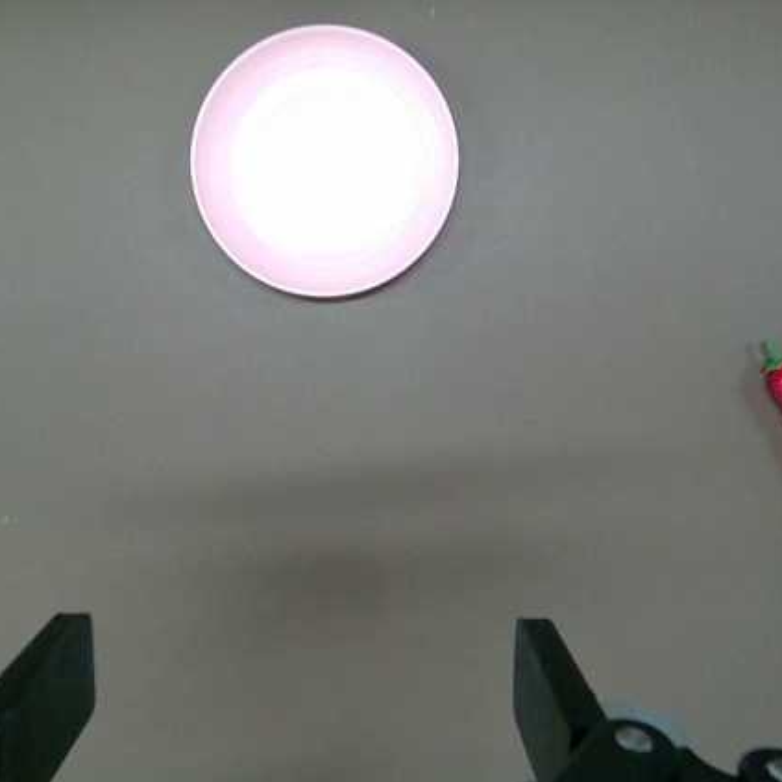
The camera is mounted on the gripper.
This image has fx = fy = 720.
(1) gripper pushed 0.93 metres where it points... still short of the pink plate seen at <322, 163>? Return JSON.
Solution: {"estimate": false}
